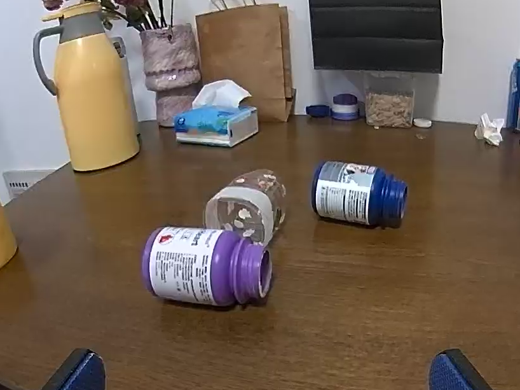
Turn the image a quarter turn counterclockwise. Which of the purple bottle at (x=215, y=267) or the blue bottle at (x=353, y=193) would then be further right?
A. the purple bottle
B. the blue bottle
A.
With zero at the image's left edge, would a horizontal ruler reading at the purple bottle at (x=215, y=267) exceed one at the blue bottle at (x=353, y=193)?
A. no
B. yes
A.
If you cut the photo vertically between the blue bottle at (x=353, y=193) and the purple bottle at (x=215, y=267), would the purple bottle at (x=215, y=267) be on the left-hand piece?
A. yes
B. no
A.
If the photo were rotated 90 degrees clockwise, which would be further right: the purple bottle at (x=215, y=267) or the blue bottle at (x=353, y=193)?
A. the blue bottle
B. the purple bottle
A.
